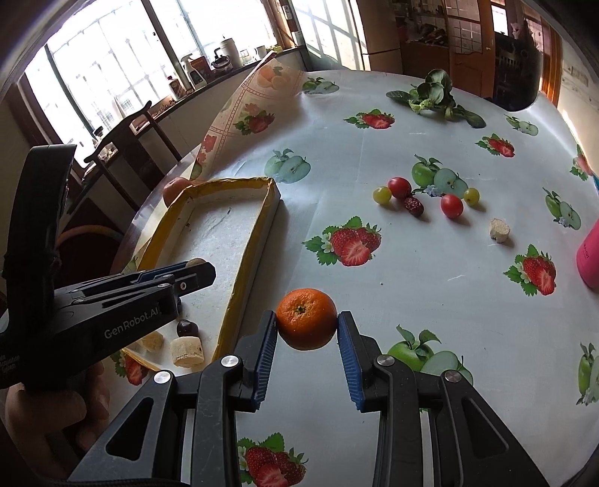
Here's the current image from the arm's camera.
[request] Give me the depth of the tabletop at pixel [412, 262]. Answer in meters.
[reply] Roughly 0.237 meters.
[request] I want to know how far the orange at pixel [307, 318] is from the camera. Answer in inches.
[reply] I'd estimate 4.5 inches.
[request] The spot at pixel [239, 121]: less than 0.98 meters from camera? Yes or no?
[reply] Yes.
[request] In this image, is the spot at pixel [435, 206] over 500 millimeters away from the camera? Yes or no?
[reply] No.
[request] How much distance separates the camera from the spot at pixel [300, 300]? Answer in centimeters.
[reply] That's 12.1 centimeters.
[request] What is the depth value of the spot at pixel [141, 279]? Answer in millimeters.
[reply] About 141 millimeters.
